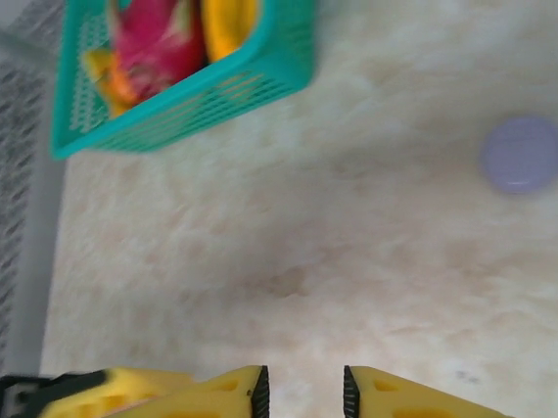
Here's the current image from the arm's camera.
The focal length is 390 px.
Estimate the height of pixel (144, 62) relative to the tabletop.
8.4 centimetres.
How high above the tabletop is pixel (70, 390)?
20.3 centimetres.
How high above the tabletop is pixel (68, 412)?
20.5 centimetres.
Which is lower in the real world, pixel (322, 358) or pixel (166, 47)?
Pixel (322, 358).
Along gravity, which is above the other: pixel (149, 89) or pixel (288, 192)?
Pixel (149, 89).
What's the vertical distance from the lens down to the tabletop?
27.5 centimetres.
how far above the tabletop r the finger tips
19.5 centimetres.
